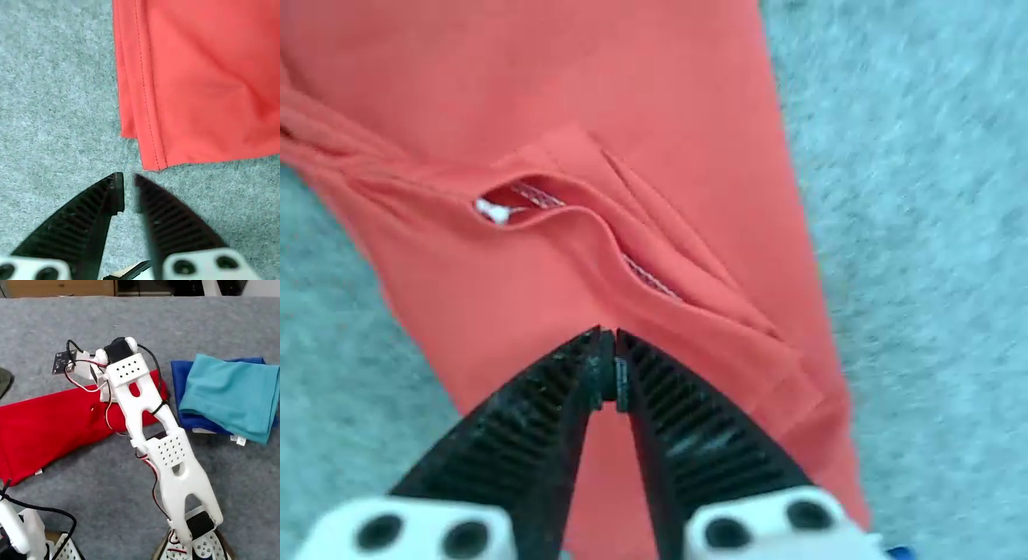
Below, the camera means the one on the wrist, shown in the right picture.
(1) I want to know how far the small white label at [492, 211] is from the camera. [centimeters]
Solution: 14.3 cm
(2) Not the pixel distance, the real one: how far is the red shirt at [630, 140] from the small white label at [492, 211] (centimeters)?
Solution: 4.2 cm
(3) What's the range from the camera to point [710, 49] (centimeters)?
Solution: 14.0 cm
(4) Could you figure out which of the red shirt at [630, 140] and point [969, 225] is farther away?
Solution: point [969, 225]
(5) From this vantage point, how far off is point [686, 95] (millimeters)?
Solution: 141 mm
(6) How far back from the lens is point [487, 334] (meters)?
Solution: 0.157 m
